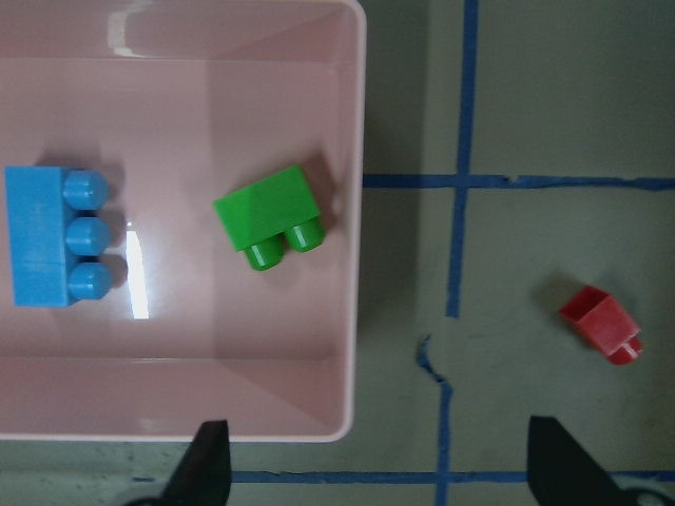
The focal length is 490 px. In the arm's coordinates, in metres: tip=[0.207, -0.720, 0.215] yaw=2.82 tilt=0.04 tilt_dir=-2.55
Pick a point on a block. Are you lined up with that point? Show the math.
Block: at (57, 236)
Going straight down, the gripper lands at: (357, 341)
Offset right in the picture: about -0.195 m
Offset up in the picture: about 0.058 m
Picture right, in the arm's axes = (cos(yaw), sin(yaw)) = (cos(2.82), sin(2.82)) = (-0.949, 0.316)
Picture up, in the arm's axes = (-sin(yaw), cos(yaw)) = (-0.316, -0.949)
Move = offset right * picture right + offset up * picture up = -0.195 * (-0.949, 0.316) + 0.058 * (-0.316, -0.949) = (0.167, -0.117) m
Goal = tip + move = (0.207, -0.720) + (0.167, -0.117) = (0.374, -0.837) m
Length of the move = sqrt(0.167^2 + (-0.117)^2) = 0.204 m
Lined up (within 0.02 m)? 0.204 >= 0.02, so no
